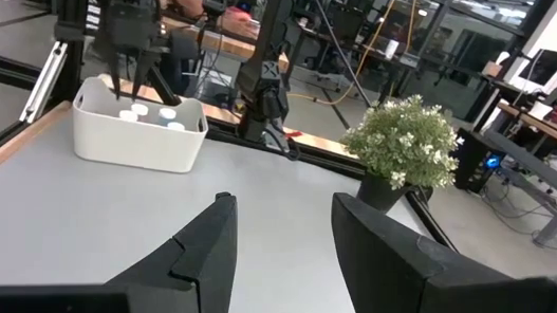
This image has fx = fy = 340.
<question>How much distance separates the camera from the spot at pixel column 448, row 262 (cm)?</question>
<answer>6.6 cm</answer>
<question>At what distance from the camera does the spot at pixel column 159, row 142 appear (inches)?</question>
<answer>19.6 in</answer>
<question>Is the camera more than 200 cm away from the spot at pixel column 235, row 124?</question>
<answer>no</answer>
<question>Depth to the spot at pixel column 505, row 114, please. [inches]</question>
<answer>135.0 in</answer>
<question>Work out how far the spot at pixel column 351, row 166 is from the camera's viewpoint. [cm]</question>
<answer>76.2 cm</answer>
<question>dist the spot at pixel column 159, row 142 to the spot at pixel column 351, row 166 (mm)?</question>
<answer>428 mm</answer>
